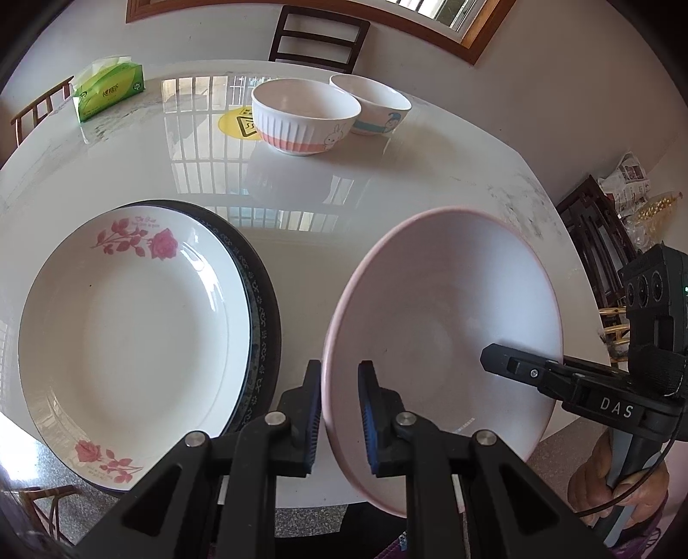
Q: Give the pixel coordinates of a yellow sticker. Not visible? Then just say 'none'.
A: 236,122
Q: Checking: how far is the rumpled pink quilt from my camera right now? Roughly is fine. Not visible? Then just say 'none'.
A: none
Q: How far away does the dark patterned plate at 264,301 sit from the point where this was shot? Roughly is fine. Not visible? Then just say 'none'.
A: 14 cm.
Q: Is the surface at 483,385 nearer the camera than the surface at 302,175 is?
A: Yes.
Q: What depth does the camera see the surface at 532,151 at? Roughly is fine.
A: 114 cm.
